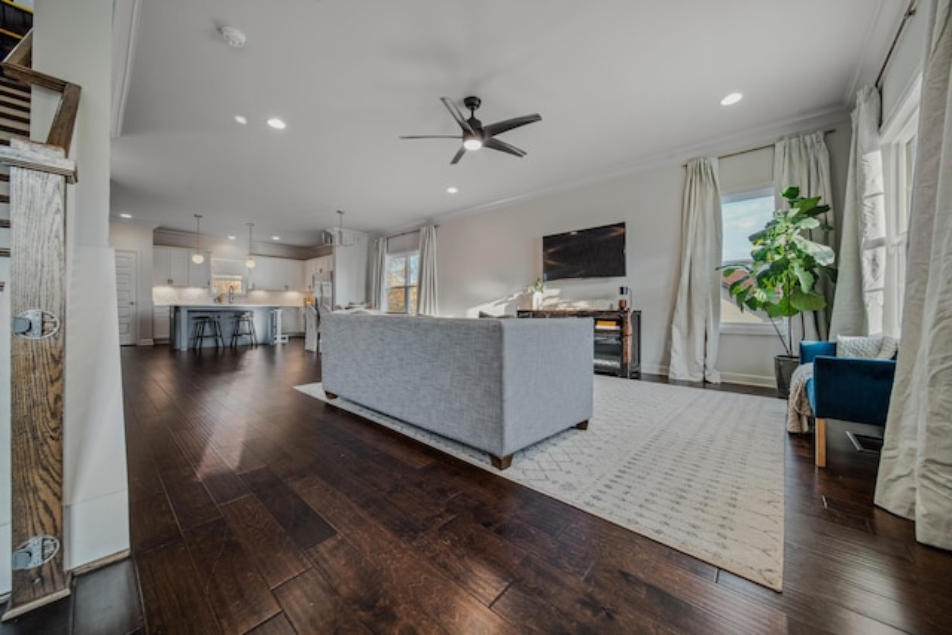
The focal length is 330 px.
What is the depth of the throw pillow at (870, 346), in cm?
213.1
